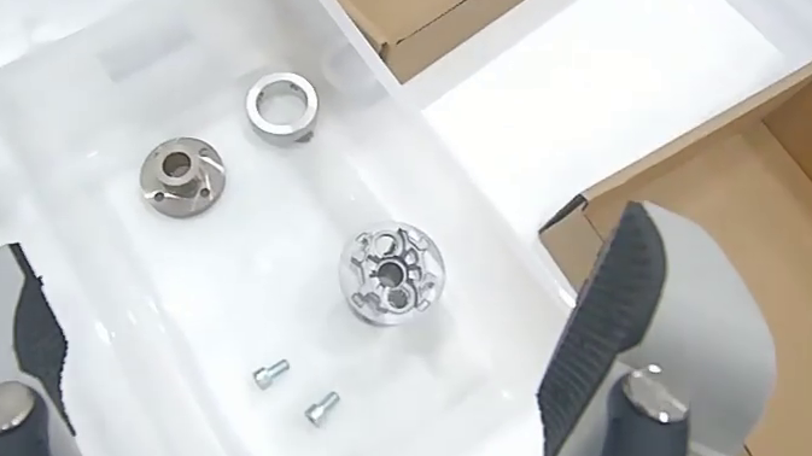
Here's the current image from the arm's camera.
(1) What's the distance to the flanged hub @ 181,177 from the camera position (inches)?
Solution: about 14.5 in
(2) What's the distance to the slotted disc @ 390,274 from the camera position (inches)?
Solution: about 12.9 in
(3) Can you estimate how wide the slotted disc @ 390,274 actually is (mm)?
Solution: about 61 mm
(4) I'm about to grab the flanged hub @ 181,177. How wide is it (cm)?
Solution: about 5.5 cm
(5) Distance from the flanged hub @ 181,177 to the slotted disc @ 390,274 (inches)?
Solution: about 5.7 in
